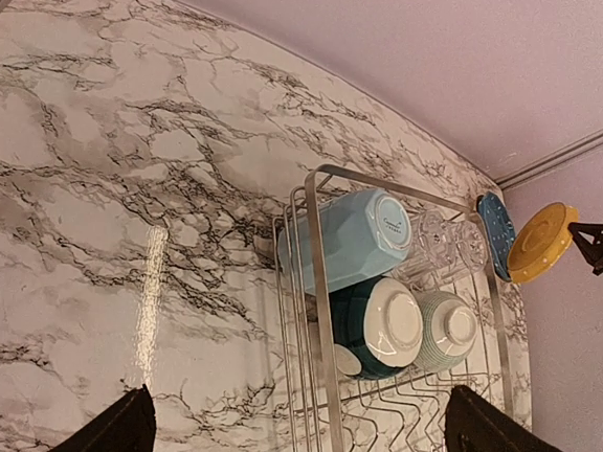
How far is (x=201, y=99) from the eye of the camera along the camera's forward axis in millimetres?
384

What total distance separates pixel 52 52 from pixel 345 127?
41.6 cm

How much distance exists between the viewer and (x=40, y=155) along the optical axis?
25.7cm

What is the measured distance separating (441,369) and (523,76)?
1.829 ft

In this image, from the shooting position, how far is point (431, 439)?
0.418 meters

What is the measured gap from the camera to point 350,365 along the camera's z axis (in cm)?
32.0

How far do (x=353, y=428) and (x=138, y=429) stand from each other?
339 mm

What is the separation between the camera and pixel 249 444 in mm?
283

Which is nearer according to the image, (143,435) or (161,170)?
(143,435)

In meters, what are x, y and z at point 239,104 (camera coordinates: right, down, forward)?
(-0.077, -0.151, 0.416)

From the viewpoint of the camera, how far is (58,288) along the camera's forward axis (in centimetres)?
23.7

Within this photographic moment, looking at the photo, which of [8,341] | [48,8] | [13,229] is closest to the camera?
[8,341]

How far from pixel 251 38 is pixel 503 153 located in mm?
666

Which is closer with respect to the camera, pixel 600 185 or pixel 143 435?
pixel 143 435

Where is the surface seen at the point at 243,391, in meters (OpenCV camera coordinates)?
(-0.054, 0.154, 0.301)

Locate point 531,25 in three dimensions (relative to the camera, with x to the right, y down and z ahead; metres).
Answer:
(0.392, -0.340, 0.447)

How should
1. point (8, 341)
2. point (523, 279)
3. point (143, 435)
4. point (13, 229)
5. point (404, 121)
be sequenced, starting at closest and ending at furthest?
point (143, 435)
point (8, 341)
point (13, 229)
point (523, 279)
point (404, 121)

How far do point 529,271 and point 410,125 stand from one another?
14.13 inches

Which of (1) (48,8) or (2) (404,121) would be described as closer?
(1) (48,8)

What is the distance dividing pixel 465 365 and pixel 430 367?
0.176m

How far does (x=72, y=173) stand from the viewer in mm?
272

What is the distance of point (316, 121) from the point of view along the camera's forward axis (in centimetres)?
49.1

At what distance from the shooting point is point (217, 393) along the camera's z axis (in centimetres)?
28.6
